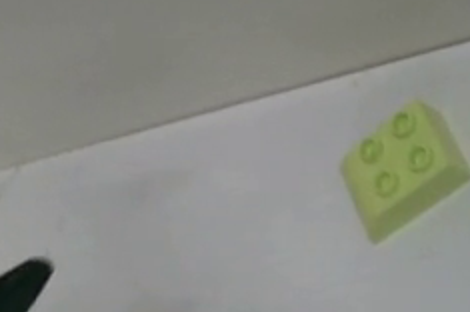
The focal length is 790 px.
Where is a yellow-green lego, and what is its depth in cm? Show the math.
Location: (409, 165)
Endpoints: (354, 201), (451, 133)
Apparent size = √((451 - 354)² + (201 - 133)²) = 118 px
True size ≈ 4.3 cm
Distance from the camera = focal length × true size / apparent size = 790 × 4.3 / 118 = 28.8 cm
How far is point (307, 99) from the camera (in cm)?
35.3
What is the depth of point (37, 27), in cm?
30.9
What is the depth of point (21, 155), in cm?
49.6
